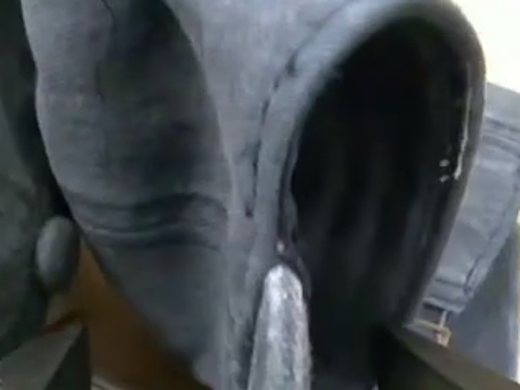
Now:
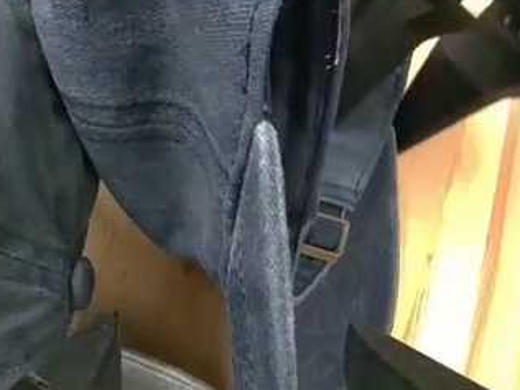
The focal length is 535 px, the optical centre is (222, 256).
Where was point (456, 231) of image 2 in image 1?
out of view
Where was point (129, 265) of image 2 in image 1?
hidden
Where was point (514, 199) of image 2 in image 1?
out of view
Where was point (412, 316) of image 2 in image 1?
out of view
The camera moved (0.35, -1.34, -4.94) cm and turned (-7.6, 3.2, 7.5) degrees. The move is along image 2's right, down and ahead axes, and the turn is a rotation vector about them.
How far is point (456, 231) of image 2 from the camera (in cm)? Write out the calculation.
In image 1: out of view, so can't triangulate
Depth by eye ≈ 29.9 cm
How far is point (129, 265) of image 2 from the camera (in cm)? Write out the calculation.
In image 1: hidden, so can't triangulate
Depth by eye ≈ 21.0 cm
